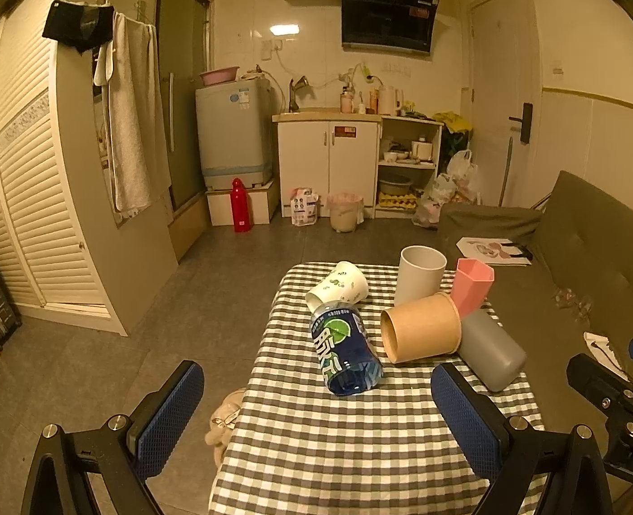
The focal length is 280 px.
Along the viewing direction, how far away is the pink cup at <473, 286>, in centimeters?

35.9 centimeters

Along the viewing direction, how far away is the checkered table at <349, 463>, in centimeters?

22.5 centimeters

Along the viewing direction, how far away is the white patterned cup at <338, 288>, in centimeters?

40.6 centimeters

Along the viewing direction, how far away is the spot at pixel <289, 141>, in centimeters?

183.8 centimeters

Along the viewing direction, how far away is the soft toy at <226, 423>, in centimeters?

61.1 centimeters

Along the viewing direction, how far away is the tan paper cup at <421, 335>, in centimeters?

30.9 centimeters

